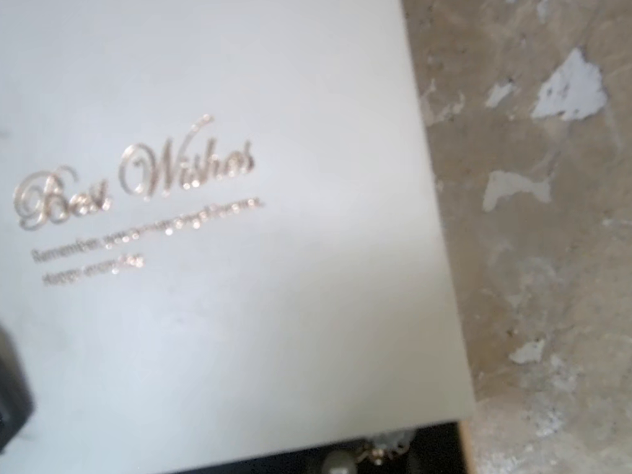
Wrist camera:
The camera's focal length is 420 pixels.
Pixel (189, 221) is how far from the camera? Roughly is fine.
3 inches

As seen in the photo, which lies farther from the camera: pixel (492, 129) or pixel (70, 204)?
pixel (492, 129)

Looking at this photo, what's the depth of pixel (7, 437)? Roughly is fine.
3 inches

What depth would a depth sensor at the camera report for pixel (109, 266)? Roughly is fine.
3 inches

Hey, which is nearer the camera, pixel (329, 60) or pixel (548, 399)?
pixel (329, 60)

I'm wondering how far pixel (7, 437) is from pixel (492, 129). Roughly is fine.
4 inches

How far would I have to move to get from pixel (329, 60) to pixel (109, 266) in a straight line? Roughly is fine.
2 inches

